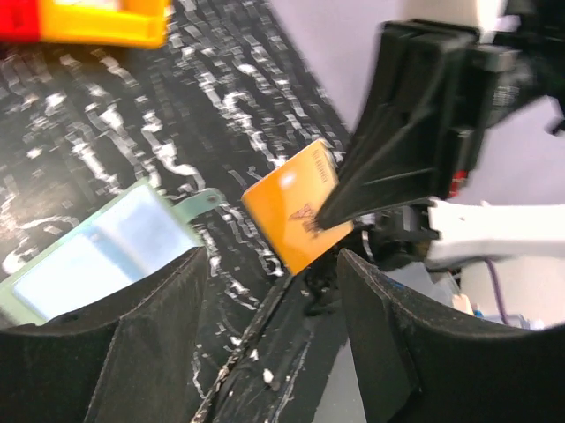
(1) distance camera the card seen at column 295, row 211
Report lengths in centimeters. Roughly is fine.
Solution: Around 21 centimeters
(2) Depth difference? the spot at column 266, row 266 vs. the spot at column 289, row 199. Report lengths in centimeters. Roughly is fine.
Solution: Around 22 centimeters
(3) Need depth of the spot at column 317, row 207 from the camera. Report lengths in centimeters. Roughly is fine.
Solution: Around 22 centimeters
